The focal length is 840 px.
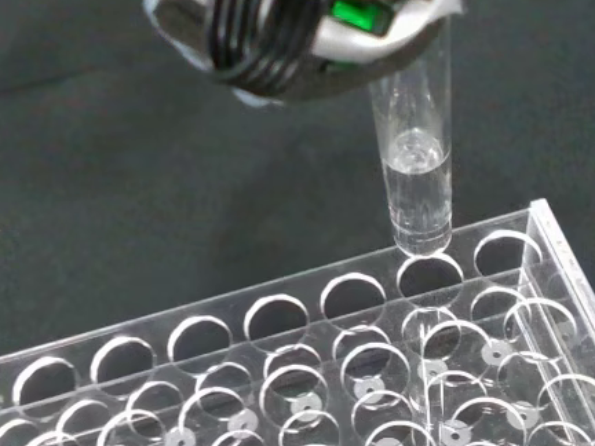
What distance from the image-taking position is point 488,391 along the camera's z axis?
283 millimetres

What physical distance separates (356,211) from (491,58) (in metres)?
0.101

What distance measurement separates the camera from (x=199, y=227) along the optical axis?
0.357 meters

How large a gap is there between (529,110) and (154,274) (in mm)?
174

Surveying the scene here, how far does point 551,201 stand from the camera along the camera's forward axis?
0.339m

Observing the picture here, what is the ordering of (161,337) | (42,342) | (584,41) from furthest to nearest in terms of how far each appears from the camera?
(584,41)
(42,342)
(161,337)

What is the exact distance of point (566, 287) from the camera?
0.240 m

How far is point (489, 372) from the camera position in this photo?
285 mm

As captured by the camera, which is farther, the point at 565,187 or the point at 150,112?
the point at 150,112

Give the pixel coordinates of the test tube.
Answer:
(413, 164)

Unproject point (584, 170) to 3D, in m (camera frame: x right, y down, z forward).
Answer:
(0.116, -0.021, 0.344)

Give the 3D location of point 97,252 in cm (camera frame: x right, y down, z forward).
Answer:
(-8.5, 1.3, 35.7)

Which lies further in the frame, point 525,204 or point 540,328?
point 525,204

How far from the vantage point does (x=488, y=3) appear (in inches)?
15.96

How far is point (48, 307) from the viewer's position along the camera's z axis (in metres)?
0.346

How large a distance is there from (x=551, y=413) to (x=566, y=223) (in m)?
0.090

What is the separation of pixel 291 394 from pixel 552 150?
15.2 centimetres

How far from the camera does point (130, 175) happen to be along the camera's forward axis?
379mm
